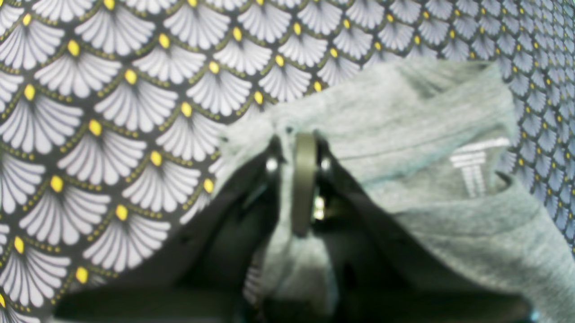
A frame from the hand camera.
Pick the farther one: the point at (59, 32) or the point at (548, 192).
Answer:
the point at (548, 192)
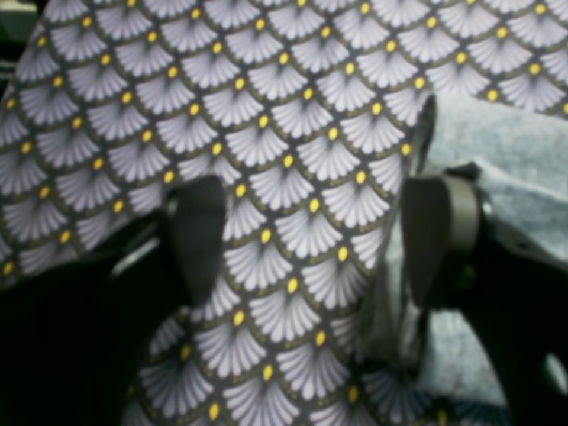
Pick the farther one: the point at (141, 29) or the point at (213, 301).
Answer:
the point at (141, 29)
